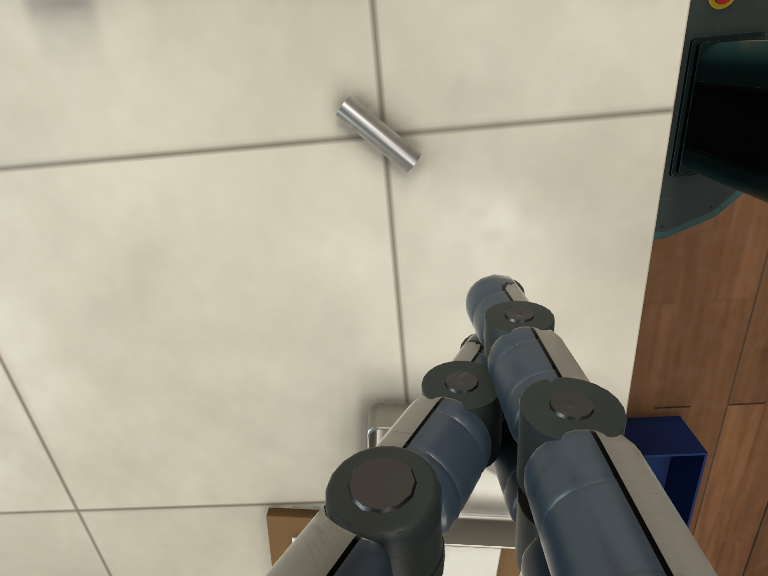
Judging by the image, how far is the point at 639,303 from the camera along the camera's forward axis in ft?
1.253

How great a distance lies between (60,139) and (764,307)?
165.1 centimetres

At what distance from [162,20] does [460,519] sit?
19.02 inches

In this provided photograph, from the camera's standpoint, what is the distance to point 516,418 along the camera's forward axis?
0.258 feet

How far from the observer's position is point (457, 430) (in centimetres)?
8.3

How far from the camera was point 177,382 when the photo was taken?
0.432 m

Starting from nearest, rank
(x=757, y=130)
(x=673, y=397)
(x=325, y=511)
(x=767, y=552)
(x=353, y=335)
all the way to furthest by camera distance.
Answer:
(x=325, y=511) < (x=353, y=335) < (x=757, y=130) < (x=673, y=397) < (x=767, y=552)

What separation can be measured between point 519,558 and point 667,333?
1.551m

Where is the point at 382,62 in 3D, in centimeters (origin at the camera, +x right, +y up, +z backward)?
(-0.1, 14.5, -31.5)

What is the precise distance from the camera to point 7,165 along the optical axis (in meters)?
0.353

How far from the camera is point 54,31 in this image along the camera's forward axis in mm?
314

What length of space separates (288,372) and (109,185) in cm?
20.0

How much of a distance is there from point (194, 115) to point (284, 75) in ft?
0.225

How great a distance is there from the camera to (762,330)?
1398 millimetres

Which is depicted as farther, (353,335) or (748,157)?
(748,157)

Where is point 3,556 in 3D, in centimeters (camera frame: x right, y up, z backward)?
(-42.3, -29.9, -54.6)

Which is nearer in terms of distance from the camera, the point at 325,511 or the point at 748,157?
the point at 325,511

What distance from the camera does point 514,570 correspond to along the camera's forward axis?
1.660 ft

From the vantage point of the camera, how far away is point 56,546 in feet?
1.756

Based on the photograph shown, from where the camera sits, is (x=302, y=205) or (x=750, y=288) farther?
(x=750, y=288)

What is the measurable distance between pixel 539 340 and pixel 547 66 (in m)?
0.280

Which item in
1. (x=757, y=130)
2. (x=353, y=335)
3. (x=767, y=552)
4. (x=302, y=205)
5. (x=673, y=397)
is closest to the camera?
(x=302, y=205)

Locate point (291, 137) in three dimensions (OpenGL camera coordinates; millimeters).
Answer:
(-64, 103, -337)
